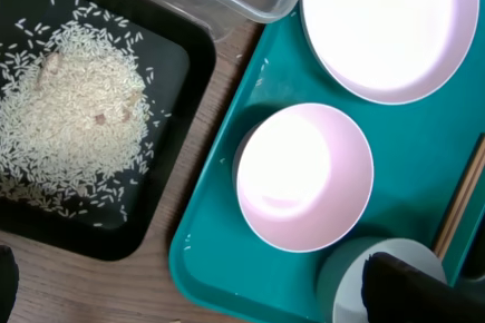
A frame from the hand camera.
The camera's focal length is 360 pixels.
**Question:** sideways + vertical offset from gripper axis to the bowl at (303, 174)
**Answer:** 101 mm to the right; 100 mm down

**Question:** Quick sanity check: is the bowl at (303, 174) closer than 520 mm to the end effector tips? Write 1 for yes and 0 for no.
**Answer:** 1

